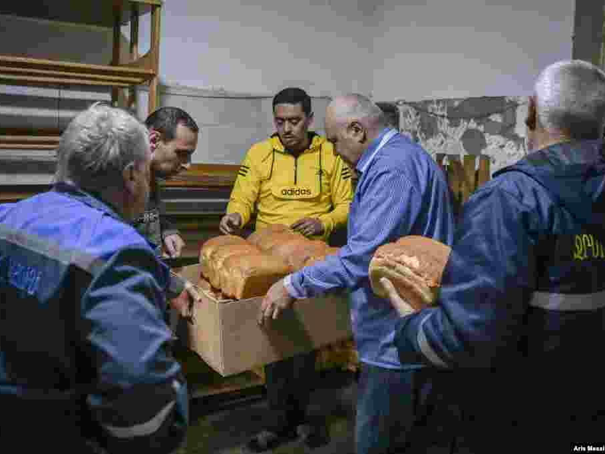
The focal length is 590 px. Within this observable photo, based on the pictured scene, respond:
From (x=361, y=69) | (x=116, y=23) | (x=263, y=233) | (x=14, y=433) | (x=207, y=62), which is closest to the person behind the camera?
(x=14, y=433)

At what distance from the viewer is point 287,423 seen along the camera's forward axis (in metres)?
2.99

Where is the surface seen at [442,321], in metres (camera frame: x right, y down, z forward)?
(0.31, 0.21, 1.29)

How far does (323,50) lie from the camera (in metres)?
4.63

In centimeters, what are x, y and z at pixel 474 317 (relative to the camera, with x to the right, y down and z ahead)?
(36, 19, 123)

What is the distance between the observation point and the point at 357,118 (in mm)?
2136

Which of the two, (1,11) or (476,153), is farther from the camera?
(476,153)

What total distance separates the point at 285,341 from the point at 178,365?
100cm

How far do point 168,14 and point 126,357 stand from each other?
3286 mm

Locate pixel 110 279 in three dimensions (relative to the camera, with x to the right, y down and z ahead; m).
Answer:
(-0.35, 0.10, 1.08)

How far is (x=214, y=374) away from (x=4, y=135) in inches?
69.5

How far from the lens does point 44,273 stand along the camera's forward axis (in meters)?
1.09

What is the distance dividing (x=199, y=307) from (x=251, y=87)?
8.16 feet

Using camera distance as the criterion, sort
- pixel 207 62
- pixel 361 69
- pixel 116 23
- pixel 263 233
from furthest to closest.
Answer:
1. pixel 361 69
2. pixel 207 62
3. pixel 116 23
4. pixel 263 233

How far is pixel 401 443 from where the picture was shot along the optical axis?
2.01 meters

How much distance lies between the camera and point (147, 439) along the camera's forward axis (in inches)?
44.0

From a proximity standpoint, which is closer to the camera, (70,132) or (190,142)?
(70,132)

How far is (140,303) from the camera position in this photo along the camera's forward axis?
1094mm

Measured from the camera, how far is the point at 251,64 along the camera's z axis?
168 inches

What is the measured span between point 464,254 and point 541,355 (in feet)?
0.87

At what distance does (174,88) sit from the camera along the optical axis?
3898 mm

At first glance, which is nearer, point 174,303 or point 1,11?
point 174,303

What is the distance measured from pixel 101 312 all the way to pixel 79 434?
0.26 m
